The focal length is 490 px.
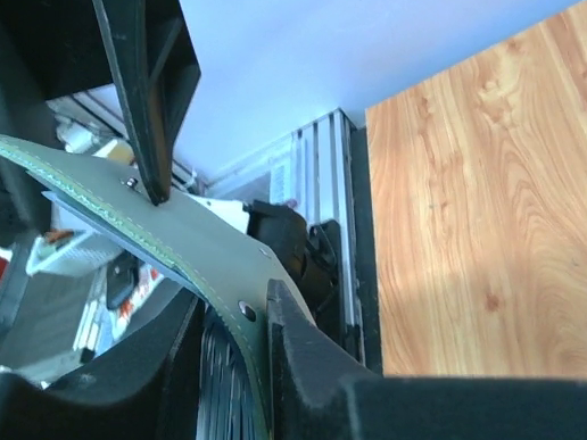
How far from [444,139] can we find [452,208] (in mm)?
105

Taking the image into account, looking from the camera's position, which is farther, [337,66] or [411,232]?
[337,66]

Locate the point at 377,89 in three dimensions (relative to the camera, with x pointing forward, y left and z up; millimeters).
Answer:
(735, -122, 193)

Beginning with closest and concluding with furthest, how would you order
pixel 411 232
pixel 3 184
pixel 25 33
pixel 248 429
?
1. pixel 248 429
2. pixel 25 33
3. pixel 3 184
4. pixel 411 232

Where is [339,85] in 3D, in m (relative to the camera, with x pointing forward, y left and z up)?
(0.732, -0.067, 0.198)

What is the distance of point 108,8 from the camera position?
154mm

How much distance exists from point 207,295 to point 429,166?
0.511 metres

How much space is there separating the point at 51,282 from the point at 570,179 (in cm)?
331.2

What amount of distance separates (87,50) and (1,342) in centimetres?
364.5

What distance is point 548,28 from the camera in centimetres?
59.9

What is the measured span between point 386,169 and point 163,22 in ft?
1.574

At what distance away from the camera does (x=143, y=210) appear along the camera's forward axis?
15.1 centimetres

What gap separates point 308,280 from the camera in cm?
52.9

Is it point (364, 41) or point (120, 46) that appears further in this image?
point (364, 41)

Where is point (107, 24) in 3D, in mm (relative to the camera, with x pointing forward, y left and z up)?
(155, 61, 64)

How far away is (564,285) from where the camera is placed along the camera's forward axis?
436mm

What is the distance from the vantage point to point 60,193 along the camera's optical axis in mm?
136

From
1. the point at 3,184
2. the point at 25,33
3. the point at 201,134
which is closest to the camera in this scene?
the point at 25,33

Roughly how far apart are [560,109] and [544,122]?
1.9cm

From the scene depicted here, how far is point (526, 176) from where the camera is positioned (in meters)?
0.513

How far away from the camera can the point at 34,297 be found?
3214 millimetres

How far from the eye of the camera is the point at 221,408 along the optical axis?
0.128 meters

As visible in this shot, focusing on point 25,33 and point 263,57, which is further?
point 263,57
